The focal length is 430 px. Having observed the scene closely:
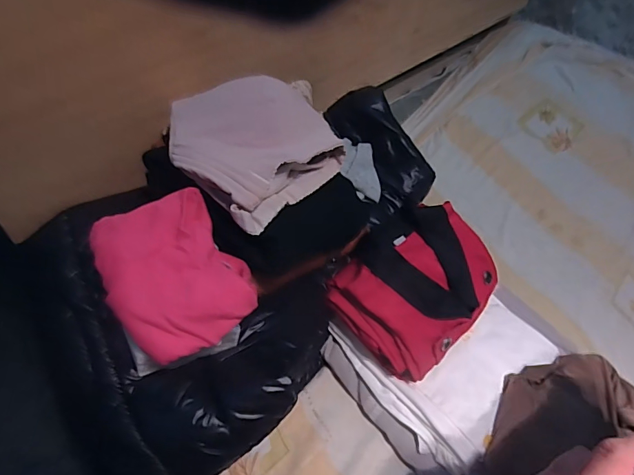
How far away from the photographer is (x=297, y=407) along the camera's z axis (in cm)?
50.4

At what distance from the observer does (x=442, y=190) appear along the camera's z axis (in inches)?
30.82

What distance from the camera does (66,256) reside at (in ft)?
1.413

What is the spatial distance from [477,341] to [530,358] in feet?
0.217

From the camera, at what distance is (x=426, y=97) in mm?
954

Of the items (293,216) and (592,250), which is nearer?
(293,216)

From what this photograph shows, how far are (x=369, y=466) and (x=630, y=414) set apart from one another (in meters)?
0.311

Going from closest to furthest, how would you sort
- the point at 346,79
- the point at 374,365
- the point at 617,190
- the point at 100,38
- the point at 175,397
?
1. the point at 175,397
2. the point at 100,38
3. the point at 374,365
4. the point at 346,79
5. the point at 617,190

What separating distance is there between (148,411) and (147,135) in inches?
12.22

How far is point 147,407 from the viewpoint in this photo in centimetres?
34.7

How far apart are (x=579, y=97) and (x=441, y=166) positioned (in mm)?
408

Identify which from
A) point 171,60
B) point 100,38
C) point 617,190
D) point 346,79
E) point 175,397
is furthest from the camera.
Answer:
point 617,190

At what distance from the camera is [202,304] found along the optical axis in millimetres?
340

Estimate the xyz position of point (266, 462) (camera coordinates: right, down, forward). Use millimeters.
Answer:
(-56, 245, 462)

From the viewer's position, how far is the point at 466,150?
0.858 m

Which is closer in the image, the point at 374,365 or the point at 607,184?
the point at 374,365

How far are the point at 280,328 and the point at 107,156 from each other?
284 millimetres

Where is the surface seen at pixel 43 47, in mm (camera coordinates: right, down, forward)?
(-258, -179, 387)

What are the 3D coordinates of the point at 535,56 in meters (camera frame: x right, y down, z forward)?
(0.503, -0.421, 1.024)

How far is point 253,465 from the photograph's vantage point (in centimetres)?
45.8

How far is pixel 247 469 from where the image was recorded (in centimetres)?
45.2

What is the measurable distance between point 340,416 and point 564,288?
0.457 meters

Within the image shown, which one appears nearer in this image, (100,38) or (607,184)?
(100,38)
